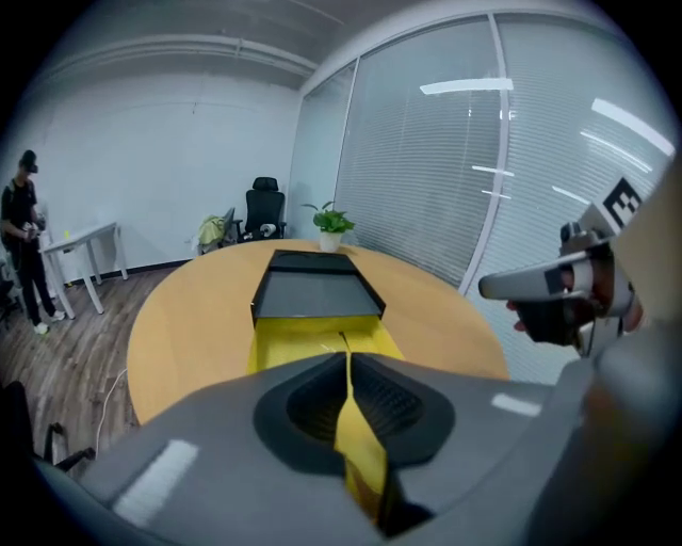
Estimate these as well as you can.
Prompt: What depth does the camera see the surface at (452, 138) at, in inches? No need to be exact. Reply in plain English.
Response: It's 21 inches away.

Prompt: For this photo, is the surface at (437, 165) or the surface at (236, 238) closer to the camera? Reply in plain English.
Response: The surface at (437, 165), it seems.

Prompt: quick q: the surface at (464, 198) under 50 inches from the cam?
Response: yes

